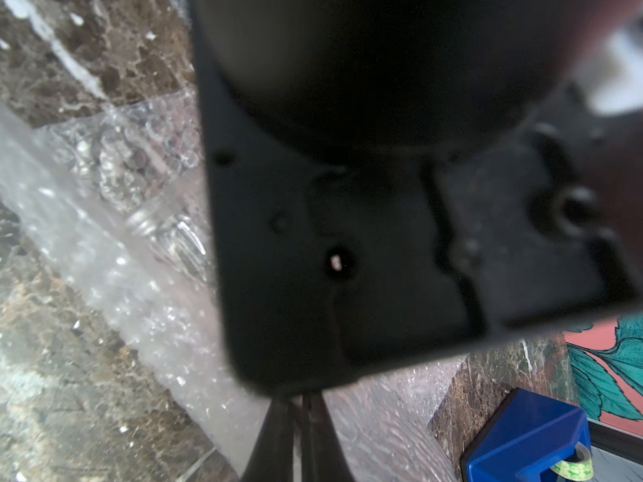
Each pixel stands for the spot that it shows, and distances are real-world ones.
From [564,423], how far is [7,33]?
0.524 metres

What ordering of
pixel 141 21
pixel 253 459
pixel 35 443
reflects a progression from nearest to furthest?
pixel 253 459 → pixel 35 443 → pixel 141 21

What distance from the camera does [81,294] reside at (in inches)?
4.54

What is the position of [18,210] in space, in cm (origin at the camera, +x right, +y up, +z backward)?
(-13.2, 1.3, -10.6)

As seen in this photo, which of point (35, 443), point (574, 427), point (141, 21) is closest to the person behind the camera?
point (35, 443)

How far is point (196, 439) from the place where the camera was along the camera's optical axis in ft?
0.462

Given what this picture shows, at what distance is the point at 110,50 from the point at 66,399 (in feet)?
0.516

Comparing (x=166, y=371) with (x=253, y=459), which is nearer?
(x=253, y=459)

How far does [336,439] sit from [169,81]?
0.175 metres

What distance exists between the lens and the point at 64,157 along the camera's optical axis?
0.123 m

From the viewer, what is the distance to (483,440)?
0.316 metres

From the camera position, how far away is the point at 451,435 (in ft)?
0.958

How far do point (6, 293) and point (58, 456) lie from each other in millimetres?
70

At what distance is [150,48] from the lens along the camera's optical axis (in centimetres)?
14.0

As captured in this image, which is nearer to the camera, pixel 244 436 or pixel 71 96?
pixel 71 96

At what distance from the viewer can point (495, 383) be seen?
0.359m

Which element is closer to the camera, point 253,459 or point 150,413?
point 253,459

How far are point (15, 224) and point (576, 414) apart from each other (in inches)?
19.87

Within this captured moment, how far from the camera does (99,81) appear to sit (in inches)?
4.92

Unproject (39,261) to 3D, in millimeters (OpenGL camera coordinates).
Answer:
(-124, -8, -107)

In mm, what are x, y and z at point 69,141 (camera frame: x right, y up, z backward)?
(-127, 47, -125)

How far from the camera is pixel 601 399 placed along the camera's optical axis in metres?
0.535

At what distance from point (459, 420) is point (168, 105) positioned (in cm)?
37.5
